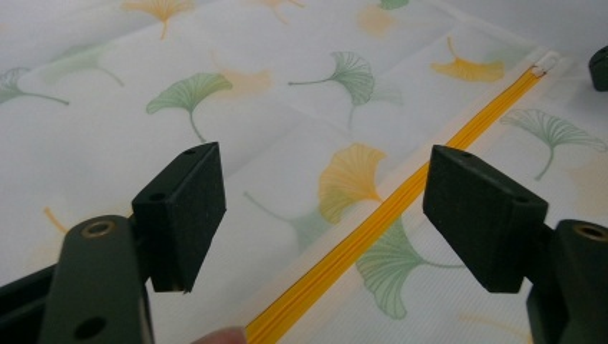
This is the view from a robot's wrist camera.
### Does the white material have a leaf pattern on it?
Yes, it has ginkgo leaves.

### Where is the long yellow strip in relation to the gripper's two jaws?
The yellow strip runs along the patterned white fabric, passing between the two black jaws.

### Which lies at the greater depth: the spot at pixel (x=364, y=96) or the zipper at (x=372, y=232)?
The spot at pixel (x=364, y=96).

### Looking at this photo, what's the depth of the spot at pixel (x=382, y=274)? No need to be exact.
About 14cm.

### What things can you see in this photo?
I can see a white sheet of material printed with green and yellow leaves, a yellow zipper, the black gripper jaws, what looks like a fingertip at the bottom edge, and part of a dark object at the right edge.

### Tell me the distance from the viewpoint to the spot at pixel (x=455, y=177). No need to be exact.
About 9cm.

